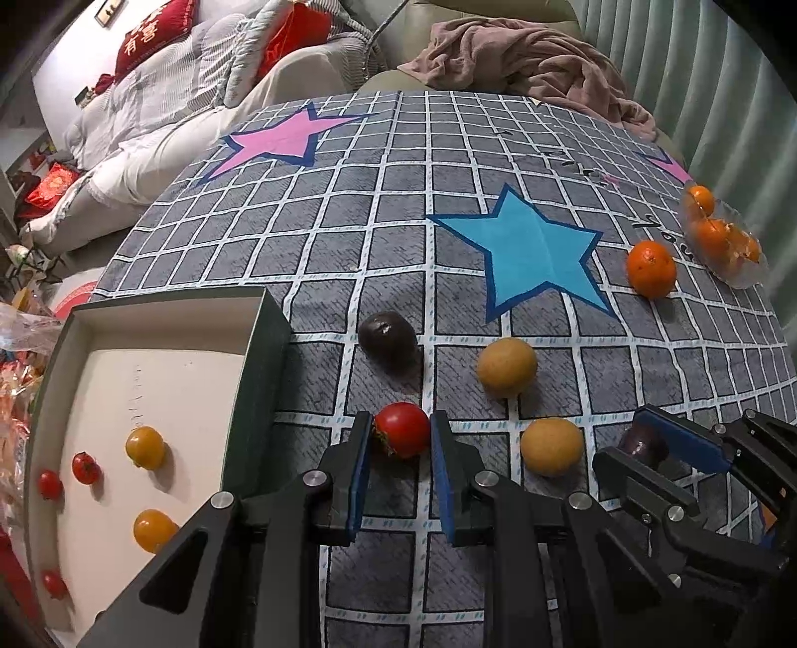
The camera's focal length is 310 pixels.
Question: I'd like to know the width of the red tomato at [402, 423]. In millimetres, please.
Answer: 20 mm

Question: I'm trying to tell which is farther from the camera, the orange at [651, 266] or the red tomato at [402, 423].
Answer: the orange

Question: What is the distance between the camera and the yellow fruit at [148, 451], in millimetres?
Answer: 105 mm

